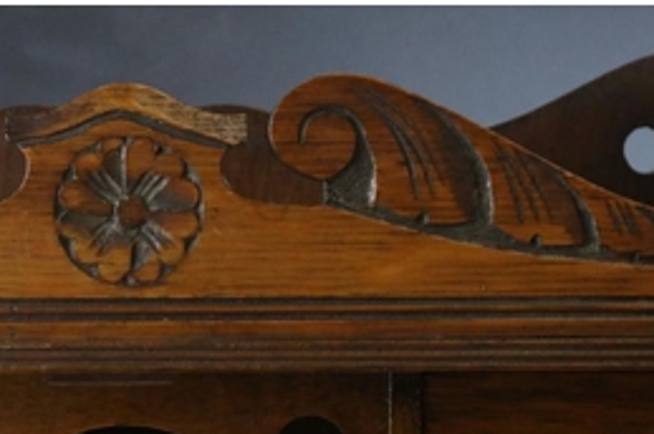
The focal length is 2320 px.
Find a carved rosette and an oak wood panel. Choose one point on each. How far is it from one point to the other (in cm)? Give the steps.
Carved rosette: pixel (130, 210), depth ≈ 85.3 cm
Oak wood panel: pixel (132, 404), depth ≈ 91.4 cm
Difference across the image ≈ 7.1 cm
Depth difference = 91.4 − 85.3 = 6.1 cm
Total distance = √(difference across the image² + depth difference²) = √(7.1² + 6.1²) = 9.4 cm
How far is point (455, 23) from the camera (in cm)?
135.5
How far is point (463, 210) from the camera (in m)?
0.86
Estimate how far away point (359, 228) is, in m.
0.85
